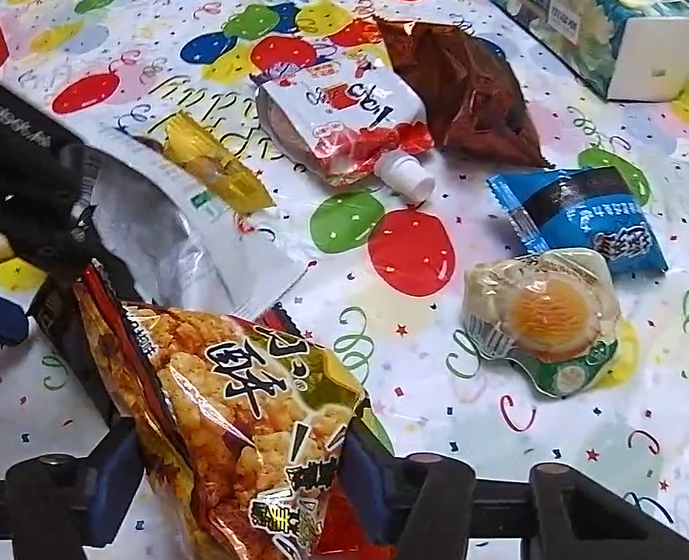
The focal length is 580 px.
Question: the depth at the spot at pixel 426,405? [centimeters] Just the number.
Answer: 22.0

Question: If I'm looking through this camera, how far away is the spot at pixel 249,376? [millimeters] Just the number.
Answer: 132

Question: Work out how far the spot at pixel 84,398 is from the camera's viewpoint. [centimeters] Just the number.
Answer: 21.3

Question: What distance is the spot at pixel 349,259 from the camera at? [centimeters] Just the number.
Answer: 26.1

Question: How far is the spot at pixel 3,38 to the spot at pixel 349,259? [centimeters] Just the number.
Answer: 38.1

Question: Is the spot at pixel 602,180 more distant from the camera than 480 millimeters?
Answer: nope

